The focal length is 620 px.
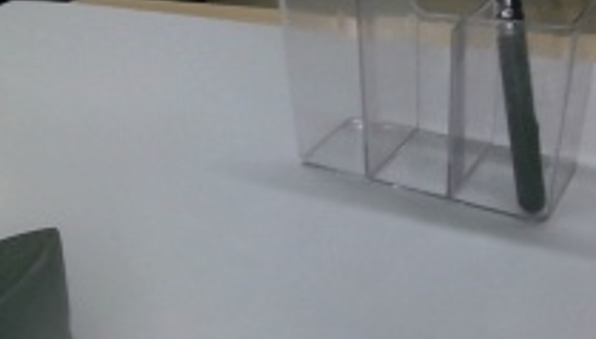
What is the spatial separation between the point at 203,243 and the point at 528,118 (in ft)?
0.472

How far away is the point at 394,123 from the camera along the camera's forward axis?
274 mm

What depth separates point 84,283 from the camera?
0.841ft

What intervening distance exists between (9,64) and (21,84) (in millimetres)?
53

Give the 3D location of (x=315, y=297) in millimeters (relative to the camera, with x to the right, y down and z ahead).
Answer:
(7, 49, 234)

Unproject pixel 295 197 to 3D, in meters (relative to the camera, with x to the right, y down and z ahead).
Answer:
(-0.001, 0.014, 0.295)

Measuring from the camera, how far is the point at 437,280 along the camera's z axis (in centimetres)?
23.5

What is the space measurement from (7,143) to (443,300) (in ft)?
0.934

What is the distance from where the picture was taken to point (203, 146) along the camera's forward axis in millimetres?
348

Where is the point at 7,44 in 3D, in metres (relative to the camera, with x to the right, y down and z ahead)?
(-0.254, -0.109, 0.551)

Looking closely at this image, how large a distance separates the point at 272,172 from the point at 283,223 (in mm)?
47

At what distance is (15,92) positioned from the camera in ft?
1.482

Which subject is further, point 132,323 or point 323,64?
point 323,64

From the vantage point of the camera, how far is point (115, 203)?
307mm

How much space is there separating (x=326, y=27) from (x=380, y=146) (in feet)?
0.193

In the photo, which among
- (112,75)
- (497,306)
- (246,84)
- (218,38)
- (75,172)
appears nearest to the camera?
(497,306)

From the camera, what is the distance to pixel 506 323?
21.2 cm

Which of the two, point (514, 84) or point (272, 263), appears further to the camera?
point (272, 263)

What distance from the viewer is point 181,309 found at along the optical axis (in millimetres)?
236

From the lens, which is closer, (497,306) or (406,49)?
(497,306)

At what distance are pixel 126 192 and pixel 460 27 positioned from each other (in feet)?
0.590

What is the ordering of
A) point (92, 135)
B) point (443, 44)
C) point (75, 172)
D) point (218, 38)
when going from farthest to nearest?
point (218, 38), point (92, 135), point (75, 172), point (443, 44)

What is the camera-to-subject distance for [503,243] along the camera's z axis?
0.819ft
